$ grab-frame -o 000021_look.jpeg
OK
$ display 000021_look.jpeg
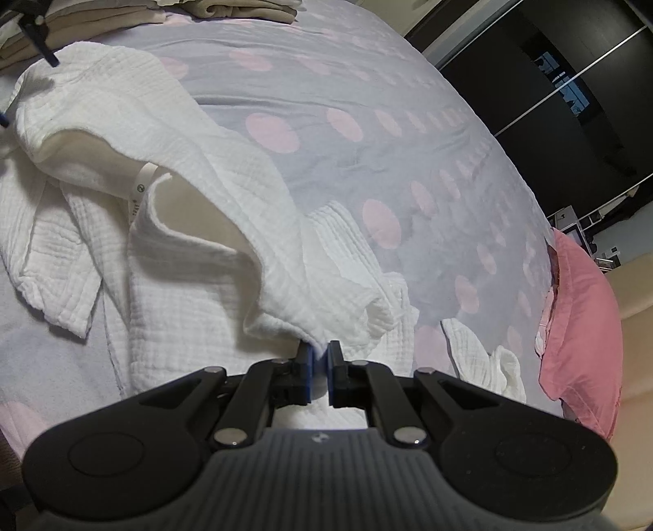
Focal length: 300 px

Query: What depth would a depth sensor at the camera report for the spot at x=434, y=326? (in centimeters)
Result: 36.7 centimeters
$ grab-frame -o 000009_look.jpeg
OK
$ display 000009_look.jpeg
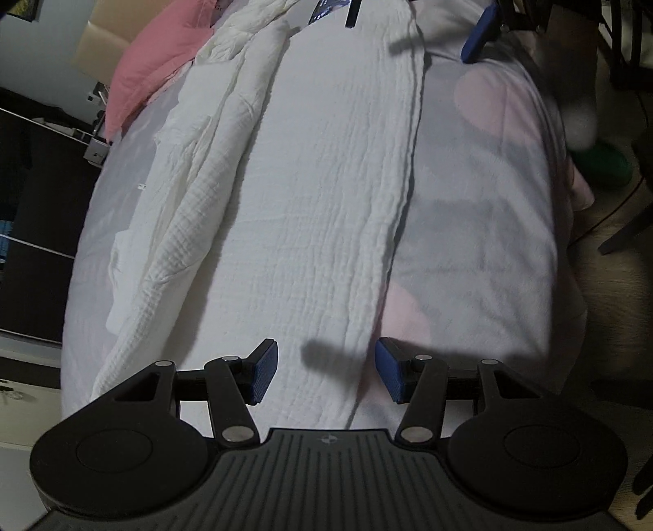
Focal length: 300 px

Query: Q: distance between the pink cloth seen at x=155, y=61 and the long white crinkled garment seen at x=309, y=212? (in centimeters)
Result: 88.5 centimeters
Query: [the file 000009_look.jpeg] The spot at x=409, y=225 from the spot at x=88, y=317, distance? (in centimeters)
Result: 77.2 centimeters
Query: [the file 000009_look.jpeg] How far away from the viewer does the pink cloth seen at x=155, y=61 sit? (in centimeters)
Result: 61.8 centimeters
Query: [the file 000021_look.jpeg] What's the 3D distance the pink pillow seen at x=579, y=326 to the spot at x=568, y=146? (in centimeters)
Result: 173.3 centimeters
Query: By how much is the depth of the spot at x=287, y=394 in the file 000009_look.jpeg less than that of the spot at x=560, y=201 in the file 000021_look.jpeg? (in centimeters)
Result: 150.4 centimeters
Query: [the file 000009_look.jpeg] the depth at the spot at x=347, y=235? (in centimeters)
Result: 16.5 centimeters
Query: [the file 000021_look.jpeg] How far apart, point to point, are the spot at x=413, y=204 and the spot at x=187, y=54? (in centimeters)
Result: 41.2 centimeters
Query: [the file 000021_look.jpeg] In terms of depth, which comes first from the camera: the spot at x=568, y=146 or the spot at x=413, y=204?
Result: the spot at x=413, y=204
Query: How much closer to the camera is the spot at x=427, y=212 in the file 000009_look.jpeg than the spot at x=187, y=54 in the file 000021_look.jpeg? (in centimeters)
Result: 18.5 centimeters
